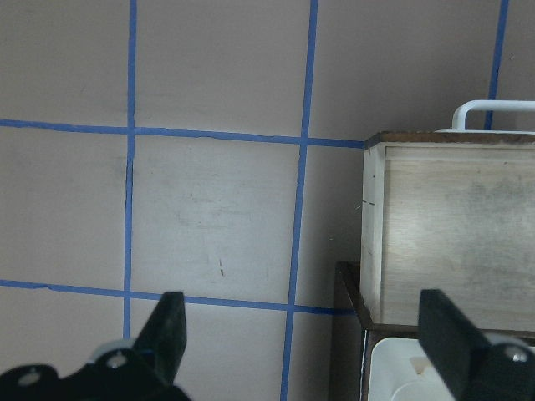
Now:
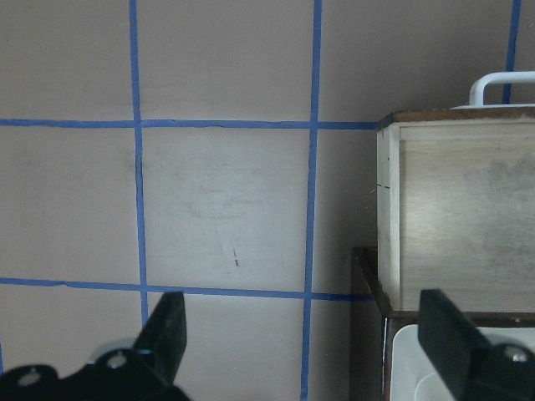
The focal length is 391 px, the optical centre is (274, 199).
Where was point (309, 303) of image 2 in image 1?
[292, 315]
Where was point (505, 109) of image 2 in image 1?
[485, 135]
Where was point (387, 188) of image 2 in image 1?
[371, 204]
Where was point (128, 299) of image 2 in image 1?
[111, 305]
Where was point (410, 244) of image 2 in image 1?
[391, 260]
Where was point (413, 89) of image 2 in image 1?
[400, 111]
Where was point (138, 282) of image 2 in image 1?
[122, 288]
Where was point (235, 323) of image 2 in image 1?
[217, 333]
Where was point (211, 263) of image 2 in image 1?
[197, 272]
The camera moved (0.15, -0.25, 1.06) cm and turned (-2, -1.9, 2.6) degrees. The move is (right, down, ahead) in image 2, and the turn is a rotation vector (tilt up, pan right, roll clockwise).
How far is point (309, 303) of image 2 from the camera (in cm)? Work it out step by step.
In image 1: (292, 315)
Lens distortion: small
Without the rotation = (292, 315) rotated by (2, 1.9, -2.6) degrees = (310, 299)
Parallax in y = 299 - 303 = -4 px, too small to triangulate
Estimated depth ≈ 55.4 cm
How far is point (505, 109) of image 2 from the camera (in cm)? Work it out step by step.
In image 1: (485, 135)
Lens distortion: small
Without the rotation = (485, 135) rotated by (2, 1.9, -2.6) degrees = (500, 109)
Parallax in x = 500 - 505 = -5 px, too small to triangulate
Estimated depth ≈ 32.1 cm
